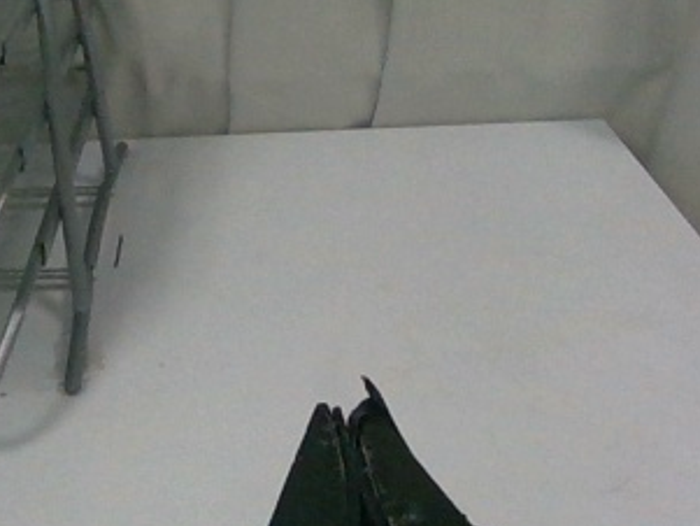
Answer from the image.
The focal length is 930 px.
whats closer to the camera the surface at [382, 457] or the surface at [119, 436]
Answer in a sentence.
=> Pretty sure it's the surface at [382, 457].
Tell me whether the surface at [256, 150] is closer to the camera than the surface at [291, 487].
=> no
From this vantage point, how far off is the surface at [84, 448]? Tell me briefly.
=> 17.7 in, roughly.
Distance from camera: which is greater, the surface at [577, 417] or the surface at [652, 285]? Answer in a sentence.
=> That would be the surface at [652, 285].
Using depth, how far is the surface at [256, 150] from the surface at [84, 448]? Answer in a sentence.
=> It's about 12.1 in.
